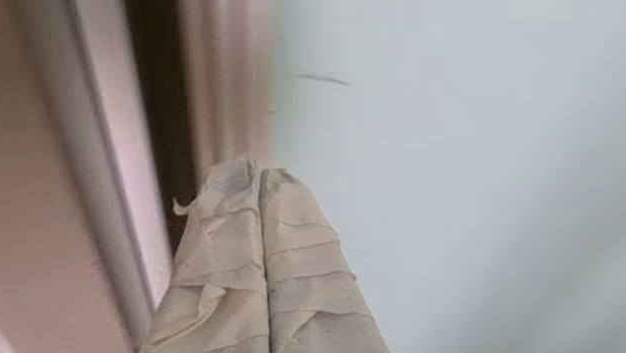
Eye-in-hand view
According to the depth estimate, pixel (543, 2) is 0.24 meters from the camera.
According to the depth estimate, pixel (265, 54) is 0.22 meters from the camera.
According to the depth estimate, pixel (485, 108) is 0.28 meters from the camera.
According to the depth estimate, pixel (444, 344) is 0.45 meters from the camera.
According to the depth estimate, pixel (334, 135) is 0.27 meters from the camera.
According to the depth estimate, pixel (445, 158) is 0.29 meters from the camera.
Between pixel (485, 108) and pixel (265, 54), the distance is 0.10 meters.
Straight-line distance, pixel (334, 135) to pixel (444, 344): 0.23 meters.
